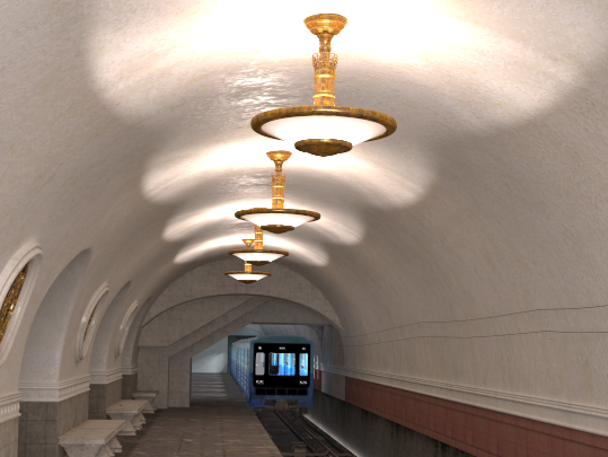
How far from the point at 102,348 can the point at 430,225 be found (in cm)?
879

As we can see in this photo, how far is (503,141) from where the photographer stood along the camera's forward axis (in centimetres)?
847

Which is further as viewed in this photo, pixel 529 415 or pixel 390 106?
pixel 529 415

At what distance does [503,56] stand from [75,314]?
26.8ft

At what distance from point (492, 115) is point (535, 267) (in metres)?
2.50

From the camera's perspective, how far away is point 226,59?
7.67m

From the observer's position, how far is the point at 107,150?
8.71m

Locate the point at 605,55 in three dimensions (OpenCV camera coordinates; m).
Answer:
(1.84, -1.05, 6.14)

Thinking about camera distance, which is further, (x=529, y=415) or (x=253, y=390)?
(x=253, y=390)

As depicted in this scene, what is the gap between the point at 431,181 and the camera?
1088 cm

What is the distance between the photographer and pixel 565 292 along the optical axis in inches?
376

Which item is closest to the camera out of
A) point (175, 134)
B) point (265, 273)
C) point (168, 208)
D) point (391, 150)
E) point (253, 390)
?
point (175, 134)

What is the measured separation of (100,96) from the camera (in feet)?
23.5

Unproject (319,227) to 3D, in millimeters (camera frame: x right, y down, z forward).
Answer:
(275, -16, 17436)

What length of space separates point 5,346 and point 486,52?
5060mm

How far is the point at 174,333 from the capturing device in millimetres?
26538

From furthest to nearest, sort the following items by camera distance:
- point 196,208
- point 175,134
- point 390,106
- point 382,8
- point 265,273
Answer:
point 265,273
point 196,208
point 175,134
point 390,106
point 382,8

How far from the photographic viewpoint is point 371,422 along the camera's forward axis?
22.8 m

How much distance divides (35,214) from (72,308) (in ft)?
15.9

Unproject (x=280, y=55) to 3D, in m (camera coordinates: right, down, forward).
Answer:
(-0.18, -1.34, 7.85)

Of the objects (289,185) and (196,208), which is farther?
(196,208)

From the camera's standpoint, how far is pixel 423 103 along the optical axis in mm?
8639

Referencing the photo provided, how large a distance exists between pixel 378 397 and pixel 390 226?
323 inches
